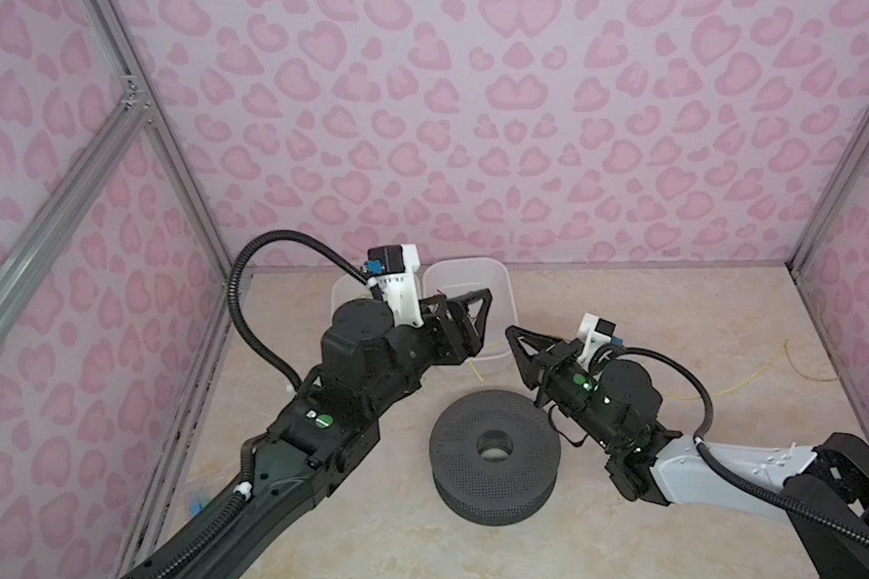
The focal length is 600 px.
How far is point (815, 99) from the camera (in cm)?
98.8
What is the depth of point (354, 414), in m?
0.577
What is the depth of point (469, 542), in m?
0.877
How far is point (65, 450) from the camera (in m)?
0.815
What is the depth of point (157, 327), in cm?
103.5
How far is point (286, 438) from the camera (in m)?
0.533
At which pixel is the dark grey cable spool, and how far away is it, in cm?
(505, 482), 86.3 cm
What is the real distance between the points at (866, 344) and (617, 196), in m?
0.519
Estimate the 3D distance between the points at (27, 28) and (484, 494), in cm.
83.8
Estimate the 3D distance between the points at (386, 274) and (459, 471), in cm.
37.4
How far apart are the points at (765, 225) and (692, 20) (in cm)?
47.0
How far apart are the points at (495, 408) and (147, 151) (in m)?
0.717
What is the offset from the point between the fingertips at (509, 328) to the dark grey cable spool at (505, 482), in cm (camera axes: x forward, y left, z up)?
4.5, 0.5, -22.3
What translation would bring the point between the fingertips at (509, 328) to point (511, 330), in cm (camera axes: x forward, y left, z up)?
-0.6, -0.2, -0.2
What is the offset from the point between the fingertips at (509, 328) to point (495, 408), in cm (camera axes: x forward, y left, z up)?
12.6, 1.7, -12.8
